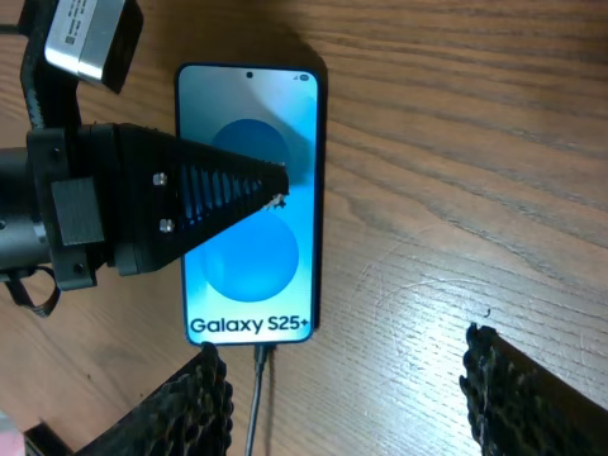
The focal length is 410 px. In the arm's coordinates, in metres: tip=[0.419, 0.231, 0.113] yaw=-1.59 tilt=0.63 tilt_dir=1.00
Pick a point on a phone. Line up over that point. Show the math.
Phone: pixel (251, 108)
Going straight down, the gripper lands at: (468, 275)
Offset right in the image ~ -0.106 m
Offset up in the image ~ 0.082 m
Image right, in the arm's axes = (cos(yaw), sin(yaw)) = (cos(-1.59), sin(-1.59)) = (-0.019, -1.000)
Image up, in the arm's axes = (-sin(yaw), cos(yaw)) = (1.000, -0.019)
Move = offset right * image right + offset up * image up = -0.106 * (-0.019, -1.000) + 0.082 * (1.000, -0.019) = (0.084, 0.104) m
Target = tip + move = (0.419, 0.231) + (0.084, 0.104) = (0.503, 0.335) m
Distance to move = sqrt(0.084**2 + 0.104**2) = 0.134 m
Lined up before moving (within 0.02 m)? 0.134 >= 0.02, so no
